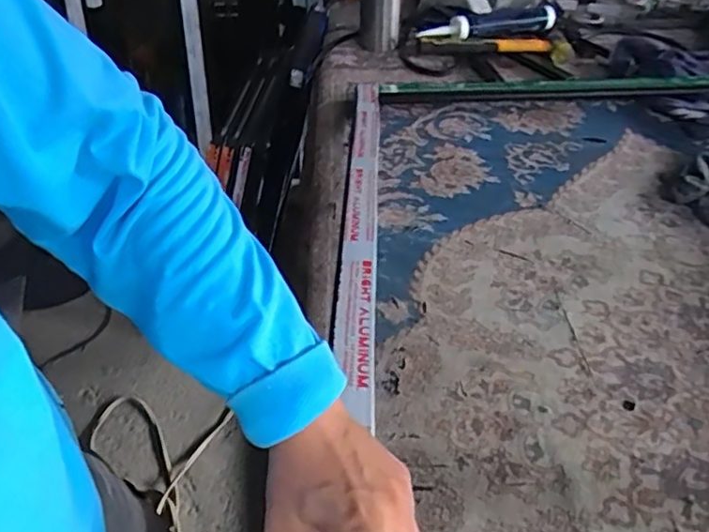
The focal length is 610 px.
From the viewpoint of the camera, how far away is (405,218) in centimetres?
86.1

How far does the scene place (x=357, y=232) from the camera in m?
0.676

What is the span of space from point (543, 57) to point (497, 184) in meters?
0.483

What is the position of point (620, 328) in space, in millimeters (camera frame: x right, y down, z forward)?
(301, 71, 718)

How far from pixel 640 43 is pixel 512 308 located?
0.825 metres

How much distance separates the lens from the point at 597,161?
98.0cm

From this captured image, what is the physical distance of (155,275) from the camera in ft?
1.251

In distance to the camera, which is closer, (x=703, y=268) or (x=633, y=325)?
(x=633, y=325)

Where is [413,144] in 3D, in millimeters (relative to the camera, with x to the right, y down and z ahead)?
(96, -203, 1009)

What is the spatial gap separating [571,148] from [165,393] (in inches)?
44.49

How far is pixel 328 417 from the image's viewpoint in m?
0.389

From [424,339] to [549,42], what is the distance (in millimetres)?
845

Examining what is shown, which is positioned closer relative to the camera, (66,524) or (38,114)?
(38,114)

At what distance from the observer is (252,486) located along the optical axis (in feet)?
4.465

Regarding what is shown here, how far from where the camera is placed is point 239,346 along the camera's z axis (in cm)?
37.9

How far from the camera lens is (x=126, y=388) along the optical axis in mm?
1525

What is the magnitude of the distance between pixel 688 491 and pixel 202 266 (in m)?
0.486

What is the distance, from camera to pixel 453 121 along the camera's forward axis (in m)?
1.070

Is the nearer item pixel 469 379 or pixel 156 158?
pixel 156 158

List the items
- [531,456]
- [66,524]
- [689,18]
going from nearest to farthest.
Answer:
[66,524] → [531,456] → [689,18]

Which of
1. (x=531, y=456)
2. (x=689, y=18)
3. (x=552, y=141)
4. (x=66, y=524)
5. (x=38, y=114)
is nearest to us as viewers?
(x=38, y=114)

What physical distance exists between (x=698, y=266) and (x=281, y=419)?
65.4 cm

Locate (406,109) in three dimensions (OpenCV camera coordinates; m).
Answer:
(0.092, -0.284, 1.094)
